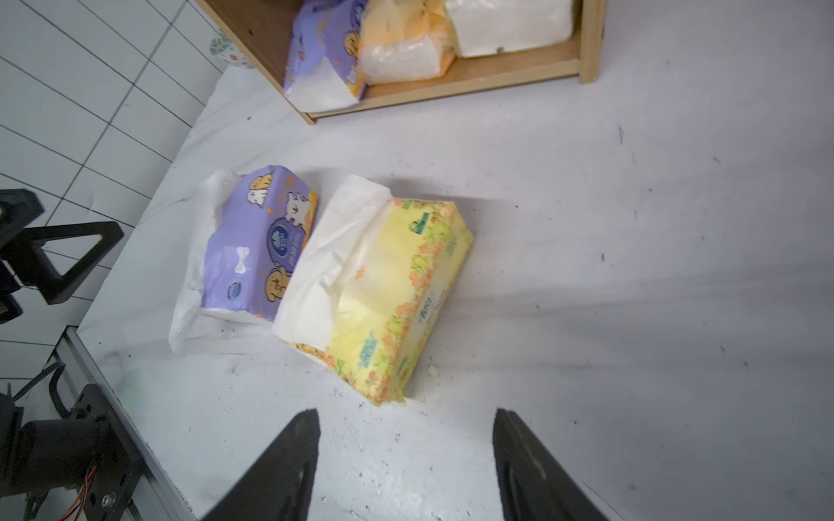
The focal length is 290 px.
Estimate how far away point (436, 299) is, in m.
0.192
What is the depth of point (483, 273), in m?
0.213
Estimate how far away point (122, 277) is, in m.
0.500
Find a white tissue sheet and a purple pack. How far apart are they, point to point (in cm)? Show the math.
White tissue sheet: pixel (352, 219), depth ≈ 20.5 cm
Purple pack: pixel (259, 237), depth ≈ 25.1 cm
Offset in the image plane ≈ 8.9 cm
Depth offset = 25.1 − 20.5 = 4.6 cm
Distance = √(offset in the image plane² + depth offset²) = √(8.9² + 4.6²) = 10.0 cm
